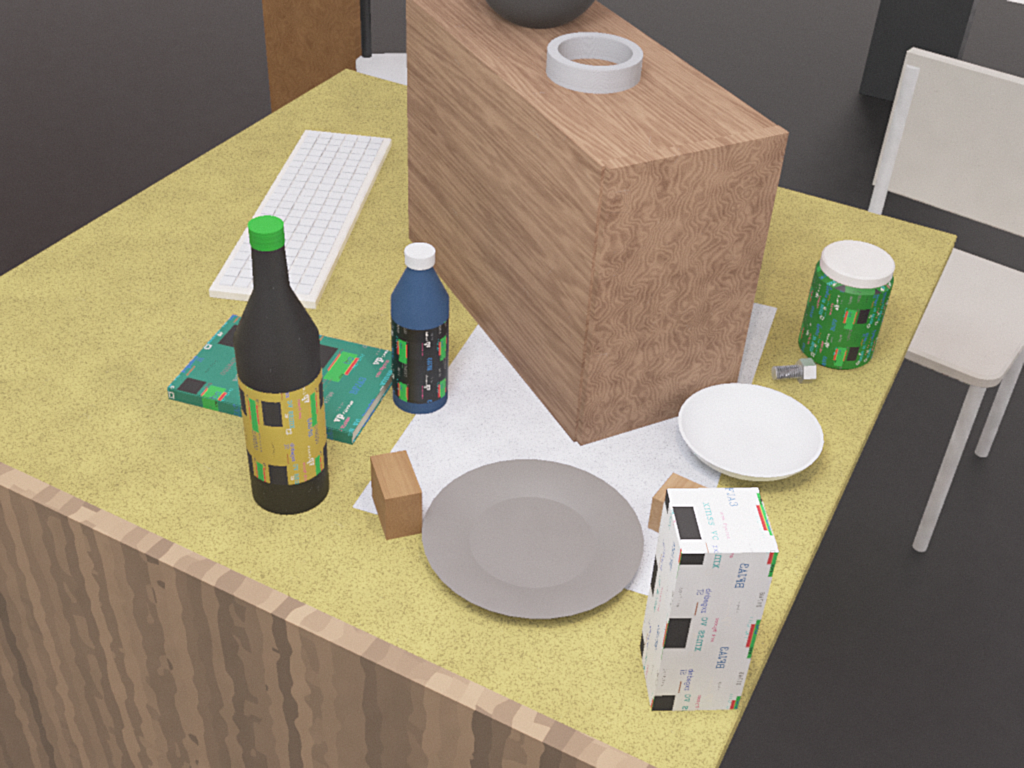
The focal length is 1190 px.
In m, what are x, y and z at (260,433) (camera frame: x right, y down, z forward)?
(-0.230, 0.045, 1.086)

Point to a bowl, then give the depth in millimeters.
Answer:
(750, 431), 1269 millimeters

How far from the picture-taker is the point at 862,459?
2.676 metres

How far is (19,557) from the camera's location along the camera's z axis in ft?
3.348

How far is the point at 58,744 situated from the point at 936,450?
2.089 metres

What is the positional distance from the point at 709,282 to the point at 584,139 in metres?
0.206

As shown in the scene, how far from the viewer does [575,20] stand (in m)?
1.318

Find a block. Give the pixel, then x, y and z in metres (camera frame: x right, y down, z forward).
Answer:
(396, 494), at (-0.107, 0.102, 1.097)

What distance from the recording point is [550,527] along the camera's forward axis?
3.747 feet

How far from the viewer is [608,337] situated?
1.168 metres

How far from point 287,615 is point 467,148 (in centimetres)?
62.3

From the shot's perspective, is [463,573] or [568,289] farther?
[568,289]

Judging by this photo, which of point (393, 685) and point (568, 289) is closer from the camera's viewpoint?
point (393, 685)

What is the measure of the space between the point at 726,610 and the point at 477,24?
0.715 m

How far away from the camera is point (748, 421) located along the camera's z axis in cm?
128.0

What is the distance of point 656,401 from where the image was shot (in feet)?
4.128

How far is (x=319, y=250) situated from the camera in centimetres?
149.2

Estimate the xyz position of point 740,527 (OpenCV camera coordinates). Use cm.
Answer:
(17.2, 10.8, 89.0)

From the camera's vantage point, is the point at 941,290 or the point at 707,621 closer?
the point at 707,621
